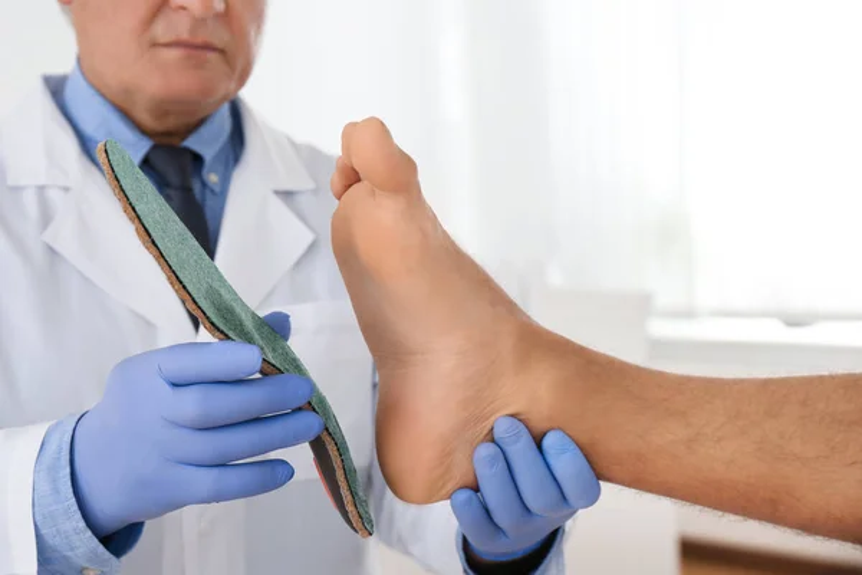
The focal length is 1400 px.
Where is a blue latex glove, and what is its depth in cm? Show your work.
Location: (187, 431)
Endpoints: (72, 480), (308, 380)
Size in pixels = sqrt((308 - 72)^2 + (480 - 380)^2) = 256 px
Real size ≈ 14.8 cm
Depth = focal length * real size / size in pixels = 1400 * 14.8 / 256 = 80.9 cm
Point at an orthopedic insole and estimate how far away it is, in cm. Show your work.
Location: (230, 319)
Endpoints: (101, 144), (371, 532)
Size in pixels = sqrt((371 - 101)^2 + (532 - 144)^2) = 473 px
Real size ≈ 25.7 cm
Depth = focal length * real size / size in pixels = 1400 * 25.7 / 473 = 76.1 cm
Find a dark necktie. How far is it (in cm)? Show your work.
Location: (180, 191)
Endpoints: (164, 145), (197, 327)
Size in pixels = sqrt((197 - 164)^2 + (327 - 145)^2) = 185 px
Real size ≈ 14.1 cm
Depth = focal length * real size / size in pixels = 1400 * 14.1 / 185 = 106.7 cm
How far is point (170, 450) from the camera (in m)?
0.807
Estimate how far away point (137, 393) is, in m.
0.810
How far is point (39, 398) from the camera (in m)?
0.993
